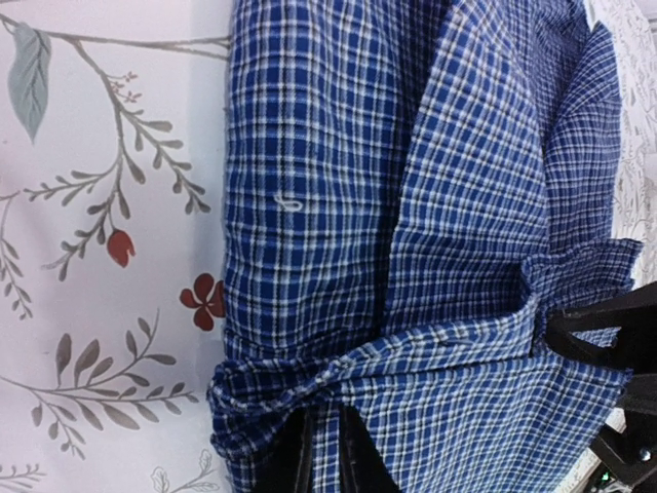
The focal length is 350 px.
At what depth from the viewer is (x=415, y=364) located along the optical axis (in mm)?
97

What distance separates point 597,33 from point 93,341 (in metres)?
0.300

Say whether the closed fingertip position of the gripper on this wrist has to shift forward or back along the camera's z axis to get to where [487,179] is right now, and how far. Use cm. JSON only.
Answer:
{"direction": "forward", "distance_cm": 2.0}

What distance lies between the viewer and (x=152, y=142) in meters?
0.091

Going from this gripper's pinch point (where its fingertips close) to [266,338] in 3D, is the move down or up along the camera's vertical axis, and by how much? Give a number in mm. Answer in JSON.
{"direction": "up", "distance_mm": 26}

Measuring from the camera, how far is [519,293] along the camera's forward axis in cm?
13.7

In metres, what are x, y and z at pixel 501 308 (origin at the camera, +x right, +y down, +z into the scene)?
(0.076, 0.029, 0.137)

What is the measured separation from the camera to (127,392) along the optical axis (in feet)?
0.304

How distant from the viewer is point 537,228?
13.7cm

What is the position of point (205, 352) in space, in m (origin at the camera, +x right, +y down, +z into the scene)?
(-0.038, 0.035, 0.103)

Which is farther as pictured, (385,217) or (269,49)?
(385,217)

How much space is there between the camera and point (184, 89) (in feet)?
0.304

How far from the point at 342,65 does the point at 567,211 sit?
14.4cm

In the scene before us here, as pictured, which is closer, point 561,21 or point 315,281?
point 315,281

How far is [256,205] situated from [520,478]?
181 millimetres

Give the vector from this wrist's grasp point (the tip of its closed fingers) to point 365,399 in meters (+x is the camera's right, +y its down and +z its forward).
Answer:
(0.012, -0.006, 0.002)

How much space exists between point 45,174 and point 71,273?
0.030m

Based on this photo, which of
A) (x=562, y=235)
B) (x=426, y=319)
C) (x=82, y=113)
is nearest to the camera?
(x=82, y=113)

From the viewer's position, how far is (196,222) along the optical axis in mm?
99

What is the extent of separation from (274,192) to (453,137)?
0.058m

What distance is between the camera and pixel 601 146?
153 millimetres

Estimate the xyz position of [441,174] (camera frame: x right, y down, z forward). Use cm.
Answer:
(3.7, -2.1, 10.6)

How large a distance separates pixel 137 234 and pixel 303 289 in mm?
51

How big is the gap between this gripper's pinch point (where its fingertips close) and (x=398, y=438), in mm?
30

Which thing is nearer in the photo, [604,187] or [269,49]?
[269,49]

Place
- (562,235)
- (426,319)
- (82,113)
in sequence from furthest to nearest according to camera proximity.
(562,235), (426,319), (82,113)

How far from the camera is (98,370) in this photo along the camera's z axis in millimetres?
88
